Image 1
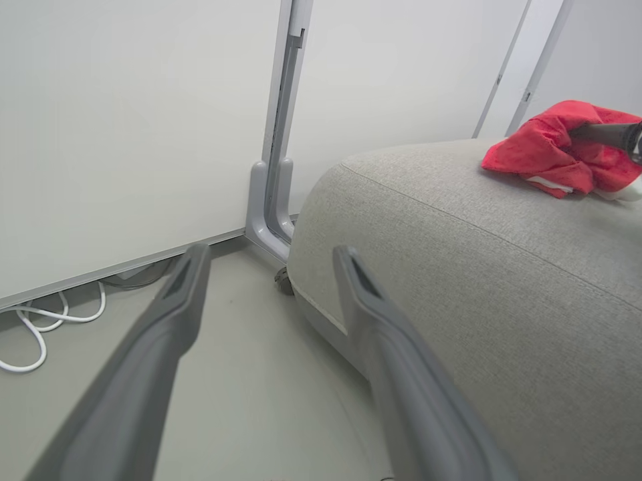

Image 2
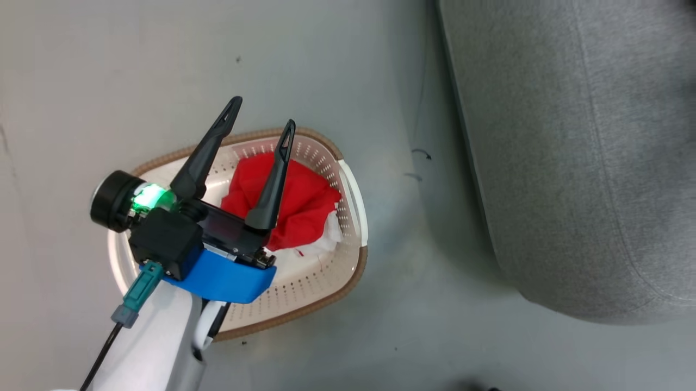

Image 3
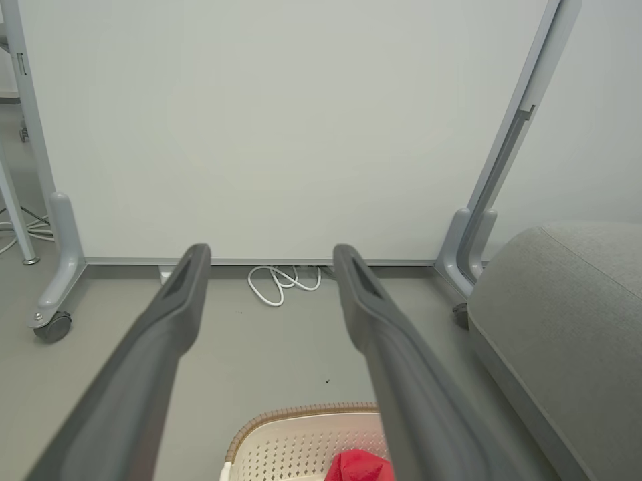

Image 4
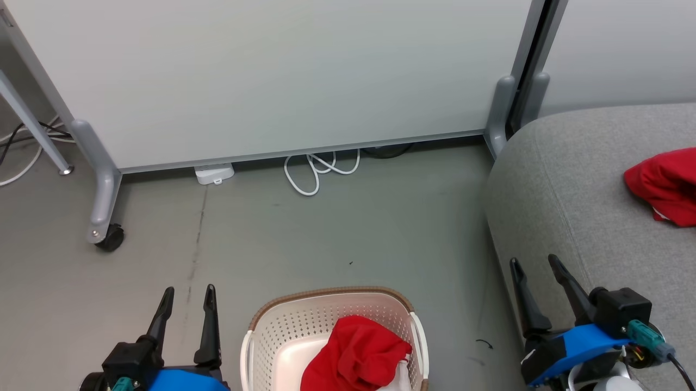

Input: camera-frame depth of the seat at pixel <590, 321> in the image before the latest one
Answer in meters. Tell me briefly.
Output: Roughly 0.474 m from the viewpoint.
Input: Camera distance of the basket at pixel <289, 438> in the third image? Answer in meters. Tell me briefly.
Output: Looks like 0.431 m.
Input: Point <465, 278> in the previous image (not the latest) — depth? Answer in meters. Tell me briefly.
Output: 0.903 m.
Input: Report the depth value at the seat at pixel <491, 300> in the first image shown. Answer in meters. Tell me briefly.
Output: Its depth is about 0.337 m.
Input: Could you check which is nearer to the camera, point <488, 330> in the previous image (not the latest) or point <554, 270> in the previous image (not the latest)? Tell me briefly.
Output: It's point <554, 270> in the previous image (not the latest).
